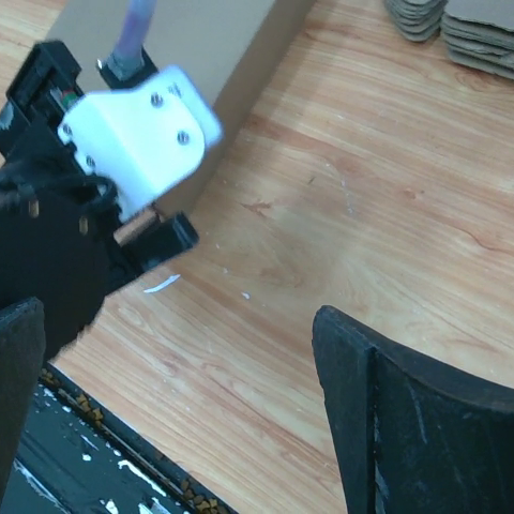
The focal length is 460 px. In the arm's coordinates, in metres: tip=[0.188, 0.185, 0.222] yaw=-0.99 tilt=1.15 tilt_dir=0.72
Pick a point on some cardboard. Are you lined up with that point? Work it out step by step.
Cardboard: pixel (224, 38)
Where the gripper would land if it went straight down: (277, 343)
Gap right in the image ≈ -0.022 m
Gap up in the image ≈ 0.229 m
Image right, in the arm's axes = (cos(yaw), sin(yaw)) = (cos(-0.99), sin(-0.99)) = (0.549, -0.836)
Image up, in the arm's axes = (-sin(yaw), cos(yaw)) = (0.836, 0.549)
Move = gap right × image right + gap up × image up = -0.022 × (0.549, -0.836) + 0.229 × (0.836, 0.549) = (0.179, 0.144) m
Target = tip + move = (0.188, 0.185) + (0.179, 0.144) = (0.367, 0.329) m
Length of the move = √(0.179² + 0.144²) = 0.230 m
Lined up (within 0.02 m)? 0.230 ≥ 0.02, so no
